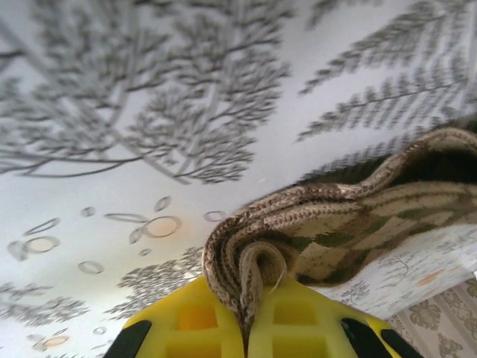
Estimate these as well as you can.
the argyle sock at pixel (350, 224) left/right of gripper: right
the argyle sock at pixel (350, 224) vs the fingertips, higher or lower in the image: higher
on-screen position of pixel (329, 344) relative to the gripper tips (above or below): below
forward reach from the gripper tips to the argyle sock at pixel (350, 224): 0.5 centimetres
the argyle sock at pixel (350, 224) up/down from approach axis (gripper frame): up by 2.0 centimetres
